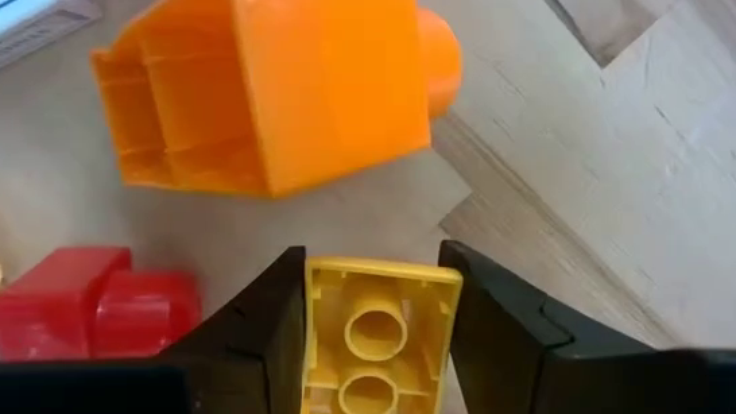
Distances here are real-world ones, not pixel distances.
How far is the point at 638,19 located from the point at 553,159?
0.129 feet

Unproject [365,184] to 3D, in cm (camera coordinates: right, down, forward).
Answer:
(-0.1, -0.6, 11.8)

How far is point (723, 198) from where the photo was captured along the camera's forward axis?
124 millimetres

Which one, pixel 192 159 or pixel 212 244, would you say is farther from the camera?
pixel 212 244

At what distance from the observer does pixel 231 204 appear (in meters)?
0.117

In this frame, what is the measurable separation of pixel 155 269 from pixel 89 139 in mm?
39

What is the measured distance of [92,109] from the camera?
0.109 metres

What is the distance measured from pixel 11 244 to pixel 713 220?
0.638ft

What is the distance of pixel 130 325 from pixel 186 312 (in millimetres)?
13

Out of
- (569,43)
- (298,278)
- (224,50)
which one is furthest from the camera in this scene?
(569,43)

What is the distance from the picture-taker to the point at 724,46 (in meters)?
0.114

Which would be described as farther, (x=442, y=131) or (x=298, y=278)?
(x=442, y=131)

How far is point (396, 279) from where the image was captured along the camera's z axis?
0.305ft

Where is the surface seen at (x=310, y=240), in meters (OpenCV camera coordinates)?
(-0.016, 0.009, 0.121)

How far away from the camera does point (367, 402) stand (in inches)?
3.85

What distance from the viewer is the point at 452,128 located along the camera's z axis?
0.116 metres

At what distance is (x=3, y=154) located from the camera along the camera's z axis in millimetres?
110

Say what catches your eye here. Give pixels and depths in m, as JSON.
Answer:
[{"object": "yellow block", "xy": [375, 339], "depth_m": 0.095}]
